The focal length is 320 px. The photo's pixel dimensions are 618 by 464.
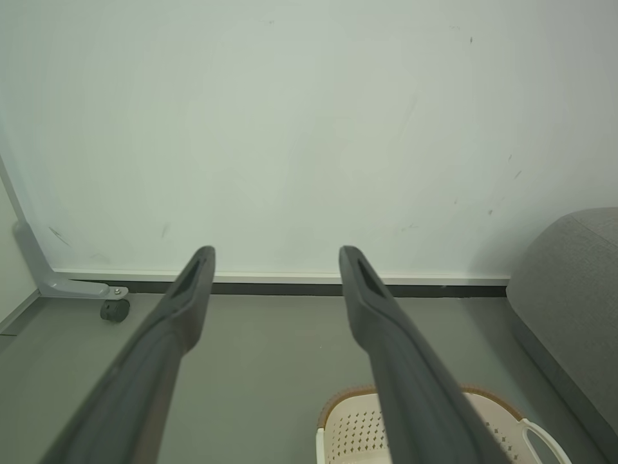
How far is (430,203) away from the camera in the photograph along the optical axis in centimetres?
72.8

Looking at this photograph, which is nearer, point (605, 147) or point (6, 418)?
point (6, 418)

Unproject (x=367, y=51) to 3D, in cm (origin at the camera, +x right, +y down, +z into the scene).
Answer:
(10.4, -32.2, 57.6)

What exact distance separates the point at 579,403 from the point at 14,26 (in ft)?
3.901

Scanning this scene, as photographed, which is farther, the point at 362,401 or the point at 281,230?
the point at 281,230

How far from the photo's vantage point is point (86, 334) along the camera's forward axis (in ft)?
2.075

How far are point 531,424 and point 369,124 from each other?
0.548 metres

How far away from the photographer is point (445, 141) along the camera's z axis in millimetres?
665

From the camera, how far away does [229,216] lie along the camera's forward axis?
695 millimetres

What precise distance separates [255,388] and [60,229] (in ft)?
1.901

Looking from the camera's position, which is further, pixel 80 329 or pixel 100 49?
pixel 80 329

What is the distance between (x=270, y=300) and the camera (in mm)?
794

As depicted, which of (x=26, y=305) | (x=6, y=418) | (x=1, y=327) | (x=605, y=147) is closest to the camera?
(x=6, y=418)

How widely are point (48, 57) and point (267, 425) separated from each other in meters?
0.774

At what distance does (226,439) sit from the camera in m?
0.495

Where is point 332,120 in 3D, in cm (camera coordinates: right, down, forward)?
(4.5, -21.9, 62.4)

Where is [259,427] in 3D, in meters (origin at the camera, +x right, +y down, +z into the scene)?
(-0.085, 0.343, 0.519)

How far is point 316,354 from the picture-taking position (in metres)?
0.668

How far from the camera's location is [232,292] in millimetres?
791

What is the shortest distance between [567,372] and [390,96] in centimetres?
58.8

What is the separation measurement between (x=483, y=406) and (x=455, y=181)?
44.2 centimetres

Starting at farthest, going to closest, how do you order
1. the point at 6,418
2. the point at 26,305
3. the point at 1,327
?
the point at 26,305, the point at 1,327, the point at 6,418

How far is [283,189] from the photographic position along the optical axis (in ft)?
2.229
